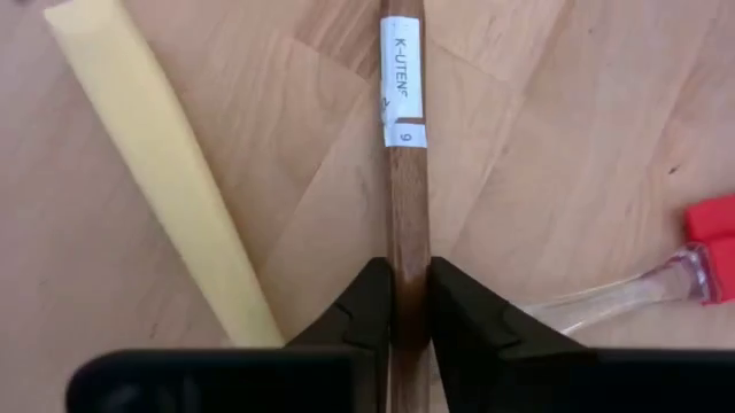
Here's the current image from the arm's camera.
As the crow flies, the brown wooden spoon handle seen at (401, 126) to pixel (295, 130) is 2.7 centimeters.
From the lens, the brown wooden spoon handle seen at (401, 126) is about 9.5 centimeters away.
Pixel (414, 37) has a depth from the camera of 9.6 centimeters.
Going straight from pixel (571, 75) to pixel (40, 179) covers 13.7 centimeters.
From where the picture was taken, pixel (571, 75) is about 10.5 centimeters away.
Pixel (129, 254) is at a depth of 8.6 centimeters.
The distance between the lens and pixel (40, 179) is 8.3 centimeters.
